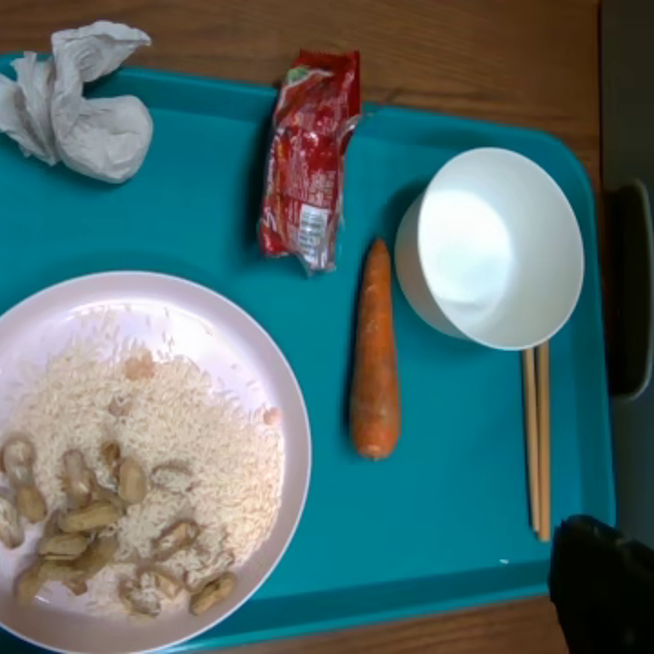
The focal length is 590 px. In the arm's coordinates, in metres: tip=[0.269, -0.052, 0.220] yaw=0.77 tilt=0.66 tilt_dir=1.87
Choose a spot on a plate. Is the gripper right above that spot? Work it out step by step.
Plate: at (117, 456)
Spot straight below the gripper: (127, 442)
Offset right in the picture ≈ -0.006 m
Offset up in the picture ≈ -0.007 m
Picture right, in the arm's axes = (cos(yaw), sin(yaw)) = (cos(0.77), sin(0.77)) = (0.718, 0.696)
Picture up, in the arm's axes = (-sin(yaw), cos(yaw)) = (-0.696, 0.718)
Move = offset right · picture right + offset up · picture up = -0.006 · (0.718, 0.696) + (-0.007) · (-0.696, 0.718) = (0.001, -0.009) m
Goal = tip + move = (0.269, -0.052) + (0.001, -0.009) = (0.270, -0.061) m
Length of the move = √(0.001² + (-0.009)²) = 0.009 m
Lined up (within 0.02 m)? 0.009 < 0.02, so yes
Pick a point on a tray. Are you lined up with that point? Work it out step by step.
Tray: at (453, 491)
Spot straight below the gripper: (127, 442)
Offset right in the picture ≈ 0.203 m
Offset up in the picture ≈ -0.034 m
Picture right, in the arm's axes = (cos(yaw), sin(yaw)) = (cos(0.77), sin(0.77)) = (0.718, 0.696)
Picture up, in the arm's axes = (-sin(yaw), cos(yaw)) = (-0.696, 0.718)
Move = offset right · picture right + offset up · picture up = 0.203 · (0.718, 0.696) + (-0.034) · (-0.696, 0.718) = (0.169, 0.117) m
Goal = tip + move = (0.269, -0.052) + (0.169, 0.117) = (0.438, 0.065) m
Length of the move = √(0.169² + 0.117²) = 0.206 m
Lined up (within 0.02 m)? 0.206 ≥ 0.02, so no
